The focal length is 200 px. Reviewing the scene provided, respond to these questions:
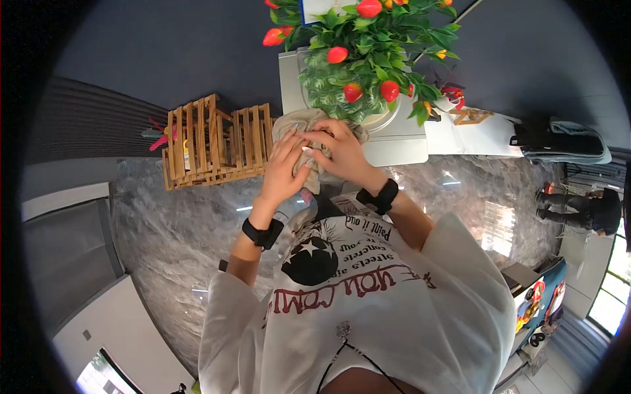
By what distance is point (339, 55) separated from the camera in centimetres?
18.6

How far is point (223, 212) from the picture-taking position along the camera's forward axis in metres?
1.302

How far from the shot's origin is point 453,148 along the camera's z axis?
0.848 metres

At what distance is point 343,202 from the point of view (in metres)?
0.478

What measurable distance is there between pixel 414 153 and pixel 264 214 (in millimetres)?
346

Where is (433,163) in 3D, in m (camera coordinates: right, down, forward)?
(0.786, -0.336, 1.394)

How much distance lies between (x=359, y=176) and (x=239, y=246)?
0.902ft

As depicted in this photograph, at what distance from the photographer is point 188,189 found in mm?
1188

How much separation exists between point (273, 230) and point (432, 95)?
392mm

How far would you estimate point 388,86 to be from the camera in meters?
0.188

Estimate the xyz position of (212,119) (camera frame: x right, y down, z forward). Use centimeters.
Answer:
(-35.5, -26.4, 49.1)

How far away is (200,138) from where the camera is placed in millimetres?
502

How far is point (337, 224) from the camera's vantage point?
353 mm

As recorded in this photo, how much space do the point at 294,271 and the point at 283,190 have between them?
0.176m

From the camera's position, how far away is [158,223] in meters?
1.272

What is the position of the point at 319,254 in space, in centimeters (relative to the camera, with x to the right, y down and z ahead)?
(-1.8, 7.0, 29.4)
